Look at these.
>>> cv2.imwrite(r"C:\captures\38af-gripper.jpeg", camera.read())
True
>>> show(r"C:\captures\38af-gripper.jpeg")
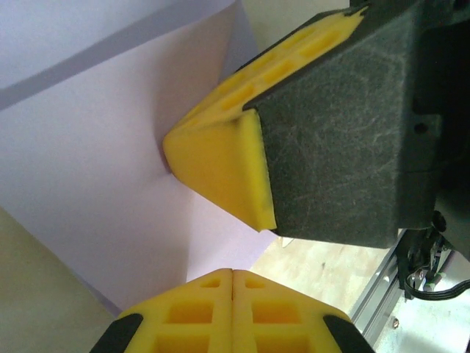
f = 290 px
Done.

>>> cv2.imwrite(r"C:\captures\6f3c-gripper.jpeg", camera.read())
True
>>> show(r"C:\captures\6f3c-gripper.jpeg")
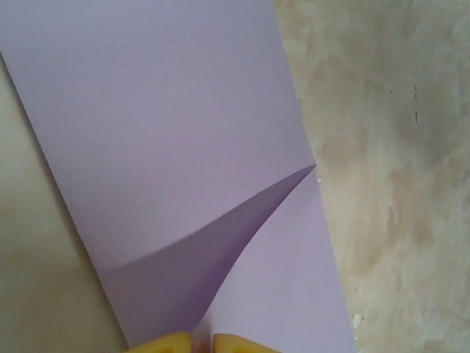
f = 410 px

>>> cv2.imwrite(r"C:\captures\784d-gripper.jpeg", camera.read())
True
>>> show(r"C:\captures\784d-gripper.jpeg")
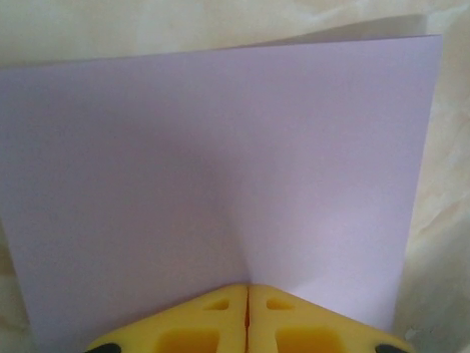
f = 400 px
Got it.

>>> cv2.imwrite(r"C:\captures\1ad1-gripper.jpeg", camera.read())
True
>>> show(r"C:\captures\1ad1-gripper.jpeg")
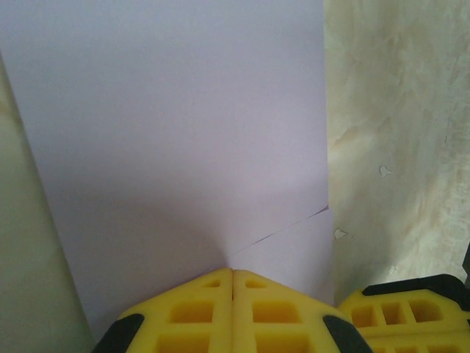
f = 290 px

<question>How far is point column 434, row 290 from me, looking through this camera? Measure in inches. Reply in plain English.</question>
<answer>It's roughly 4.8 inches from the lens.</answer>
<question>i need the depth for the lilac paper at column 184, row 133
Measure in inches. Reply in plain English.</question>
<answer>It's 3.1 inches away.</answer>
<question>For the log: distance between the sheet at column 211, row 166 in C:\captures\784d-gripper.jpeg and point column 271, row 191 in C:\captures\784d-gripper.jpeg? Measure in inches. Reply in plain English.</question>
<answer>roughly 0.7 inches</answer>
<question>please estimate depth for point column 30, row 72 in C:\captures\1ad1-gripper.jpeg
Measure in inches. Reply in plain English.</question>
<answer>I'd say 2.2 inches.</answer>
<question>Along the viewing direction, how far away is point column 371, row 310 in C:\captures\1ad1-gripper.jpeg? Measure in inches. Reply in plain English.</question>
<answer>Its depth is about 5.0 inches.</answer>
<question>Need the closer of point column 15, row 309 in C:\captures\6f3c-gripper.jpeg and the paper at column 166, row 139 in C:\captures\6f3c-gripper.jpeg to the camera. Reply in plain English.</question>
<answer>That would be point column 15, row 309 in C:\captures\6f3c-gripper.jpeg.</answer>
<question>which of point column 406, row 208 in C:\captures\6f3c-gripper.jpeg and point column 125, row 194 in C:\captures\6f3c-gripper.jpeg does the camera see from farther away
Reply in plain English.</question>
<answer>My answer is point column 406, row 208 in C:\captures\6f3c-gripper.jpeg.</answer>
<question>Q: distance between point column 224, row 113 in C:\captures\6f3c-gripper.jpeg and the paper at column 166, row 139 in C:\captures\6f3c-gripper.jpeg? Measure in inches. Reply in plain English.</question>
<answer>roughly 1.0 inches</answer>
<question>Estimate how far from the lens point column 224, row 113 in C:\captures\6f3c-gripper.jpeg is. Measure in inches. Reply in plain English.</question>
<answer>About 5.1 inches from the camera.</answer>
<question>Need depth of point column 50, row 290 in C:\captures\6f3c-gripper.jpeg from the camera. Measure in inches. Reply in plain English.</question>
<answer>Close to 3.4 inches.</answer>
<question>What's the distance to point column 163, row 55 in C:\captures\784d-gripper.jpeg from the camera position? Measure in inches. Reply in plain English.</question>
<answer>Its depth is about 2.6 inches.</answer>
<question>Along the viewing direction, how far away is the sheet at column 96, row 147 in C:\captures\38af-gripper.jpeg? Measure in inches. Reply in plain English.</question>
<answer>It's roughly 3.2 inches from the lens.</answer>
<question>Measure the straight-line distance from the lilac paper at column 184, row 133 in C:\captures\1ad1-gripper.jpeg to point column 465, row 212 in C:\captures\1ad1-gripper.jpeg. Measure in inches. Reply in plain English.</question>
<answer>Roughly 14.0 inches.</answer>
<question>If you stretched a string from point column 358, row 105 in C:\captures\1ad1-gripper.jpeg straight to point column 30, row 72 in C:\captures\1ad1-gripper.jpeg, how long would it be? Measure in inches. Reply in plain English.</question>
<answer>I'd say 5.1 inches.</answer>
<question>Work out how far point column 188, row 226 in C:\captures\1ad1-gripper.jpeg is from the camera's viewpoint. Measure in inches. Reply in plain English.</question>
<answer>It's roughly 3.3 inches from the lens.</answer>
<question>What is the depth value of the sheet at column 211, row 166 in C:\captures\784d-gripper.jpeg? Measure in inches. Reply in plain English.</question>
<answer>About 3.1 inches from the camera.</answer>
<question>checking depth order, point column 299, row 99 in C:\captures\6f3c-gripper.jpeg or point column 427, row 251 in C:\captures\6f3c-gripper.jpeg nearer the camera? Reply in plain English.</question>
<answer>Point column 299, row 99 in C:\captures\6f3c-gripper.jpeg is nearer the lens.</answer>
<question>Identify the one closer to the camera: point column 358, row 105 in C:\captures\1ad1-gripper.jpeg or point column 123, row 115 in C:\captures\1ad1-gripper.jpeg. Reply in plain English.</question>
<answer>Should be point column 123, row 115 in C:\captures\1ad1-gripper.jpeg.</answer>
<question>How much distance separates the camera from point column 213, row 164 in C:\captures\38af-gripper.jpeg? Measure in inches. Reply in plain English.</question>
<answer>The camera is 3.0 inches from point column 213, row 164 in C:\captures\38af-gripper.jpeg.</answer>
